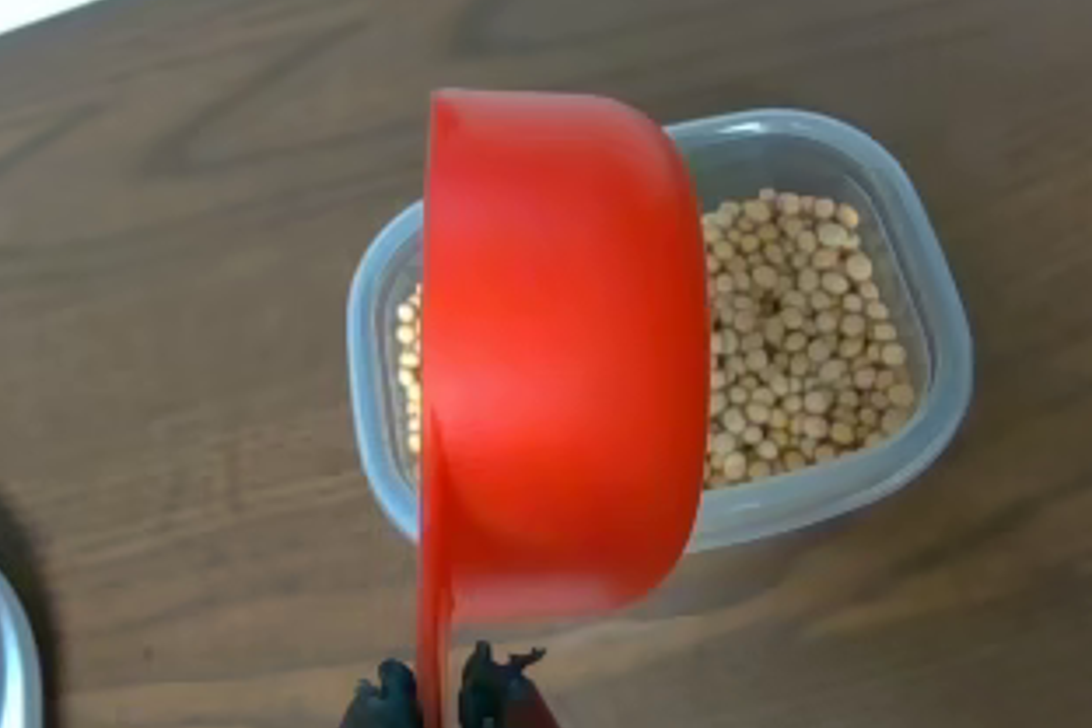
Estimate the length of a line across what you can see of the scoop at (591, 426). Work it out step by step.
True size ≈ 2.5 cm
Edges: (424, 424), (704, 428)
Apparent size = sqrt((704 - 424)^2 + (428 - 424)^2) = 280 px
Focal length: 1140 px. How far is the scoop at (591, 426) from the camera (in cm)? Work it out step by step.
Depth = focal length * true size / apparent size = 1140 * 2.5 / 280 = 10.2 cm
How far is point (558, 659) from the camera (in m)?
0.343
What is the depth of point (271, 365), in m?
0.413
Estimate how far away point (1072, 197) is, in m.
0.365
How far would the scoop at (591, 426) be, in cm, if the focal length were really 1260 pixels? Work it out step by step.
Depth = focal length * true size / apparent size = 1260 * 2.5 / 280 = 11.2 cm
